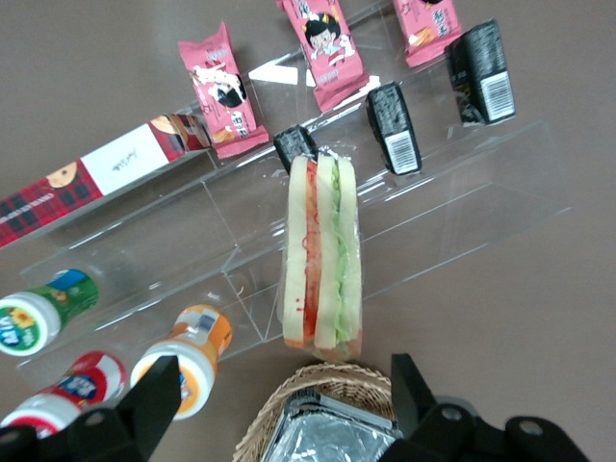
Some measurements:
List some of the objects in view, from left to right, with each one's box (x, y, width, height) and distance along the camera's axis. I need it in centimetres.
- red plaid box: [0, 115, 210, 132], 33.6 cm
- clear acrylic shelf: [18, 1, 550, 388], 46.7 cm
- orange bottle: [131, 304, 101, 116], 28.7 cm
- pink snack packet: [178, 22, 92, 136], 37.6 cm
- wicker basket: [233, 363, 162, 99], 50.2 cm
- silver foil package: [261, 389, 141, 73], 46.6 cm
- small black package: [273, 125, 46, 48], 30.0 cm
- pink snack packet: [276, 0, 93, 112], 34.8 cm
- packaged sandwich: [278, 153, 84, 208], 22.9 cm
- small black package: [367, 82, 55, 93], 29.3 cm
- pink snack packet: [394, 0, 69, 67], 34.7 cm
- small black package: [448, 19, 68, 107], 28.2 cm

